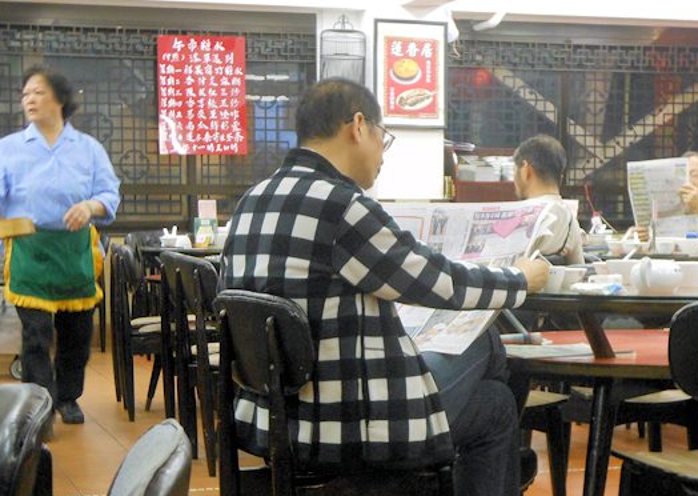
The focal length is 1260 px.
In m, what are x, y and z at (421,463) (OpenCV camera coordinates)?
(0.14, 0.42, 2.42)

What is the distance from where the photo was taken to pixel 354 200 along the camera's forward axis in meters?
2.43

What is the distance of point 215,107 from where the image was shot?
344 inches

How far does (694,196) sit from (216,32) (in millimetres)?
4271

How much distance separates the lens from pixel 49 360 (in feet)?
17.2

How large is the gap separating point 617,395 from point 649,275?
0.93ft

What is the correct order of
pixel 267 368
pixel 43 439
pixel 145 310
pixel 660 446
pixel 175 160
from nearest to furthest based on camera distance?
1. pixel 43 439
2. pixel 267 368
3. pixel 660 446
4. pixel 145 310
5. pixel 175 160

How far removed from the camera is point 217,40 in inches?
344

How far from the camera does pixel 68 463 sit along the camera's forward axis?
462cm

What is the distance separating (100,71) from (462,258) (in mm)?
6343

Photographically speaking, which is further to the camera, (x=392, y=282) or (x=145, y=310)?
(x=145, y=310)

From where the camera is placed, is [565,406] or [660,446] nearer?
[565,406]

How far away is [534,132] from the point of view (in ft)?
31.0

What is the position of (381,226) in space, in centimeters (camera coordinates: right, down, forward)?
(6, -4, 241)

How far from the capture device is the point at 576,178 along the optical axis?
9546 millimetres

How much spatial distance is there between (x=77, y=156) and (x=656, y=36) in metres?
5.82

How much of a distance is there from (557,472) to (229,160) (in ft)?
18.9

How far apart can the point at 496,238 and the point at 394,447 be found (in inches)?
20.3

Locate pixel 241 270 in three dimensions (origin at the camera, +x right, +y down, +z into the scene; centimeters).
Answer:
(-22, 4, 253)

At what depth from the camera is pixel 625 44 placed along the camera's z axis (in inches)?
379

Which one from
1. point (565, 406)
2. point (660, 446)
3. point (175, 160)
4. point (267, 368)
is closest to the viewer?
point (267, 368)

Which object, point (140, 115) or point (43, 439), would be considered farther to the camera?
point (140, 115)

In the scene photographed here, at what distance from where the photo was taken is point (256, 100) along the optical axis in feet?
29.2
